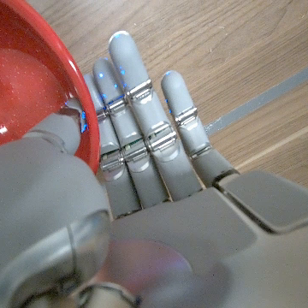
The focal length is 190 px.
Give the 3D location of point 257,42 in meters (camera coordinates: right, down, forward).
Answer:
(0.129, -0.130, 0.264)

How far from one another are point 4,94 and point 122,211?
0.469 ft

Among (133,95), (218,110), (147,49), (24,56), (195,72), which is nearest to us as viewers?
(133,95)

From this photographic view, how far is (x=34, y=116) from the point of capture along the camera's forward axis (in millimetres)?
163

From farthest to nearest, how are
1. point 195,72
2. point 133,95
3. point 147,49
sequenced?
point 195,72
point 147,49
point 133,95

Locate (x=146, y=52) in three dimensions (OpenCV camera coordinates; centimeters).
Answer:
(-1.0, -10.7, 22.2)

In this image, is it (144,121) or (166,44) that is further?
(166,44)

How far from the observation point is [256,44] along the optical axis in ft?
0.870

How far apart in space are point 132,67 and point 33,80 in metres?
0.103

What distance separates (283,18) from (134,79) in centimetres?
25.9

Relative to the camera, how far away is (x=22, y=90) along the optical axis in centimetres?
15.3

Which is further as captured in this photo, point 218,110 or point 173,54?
point 218,110

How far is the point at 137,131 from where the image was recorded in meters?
0.113

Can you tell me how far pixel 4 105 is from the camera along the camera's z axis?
15.5cm

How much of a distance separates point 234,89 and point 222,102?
23 mm

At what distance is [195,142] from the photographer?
0.120 m

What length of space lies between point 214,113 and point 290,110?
0.140 meters

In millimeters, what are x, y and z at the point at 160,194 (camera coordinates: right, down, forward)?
(3, 21, 109)

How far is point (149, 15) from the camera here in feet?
0.676

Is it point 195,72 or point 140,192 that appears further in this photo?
point 195,72

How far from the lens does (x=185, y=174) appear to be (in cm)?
10.6

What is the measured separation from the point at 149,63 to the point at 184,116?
13.5cm

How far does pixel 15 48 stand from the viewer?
0.136 meters
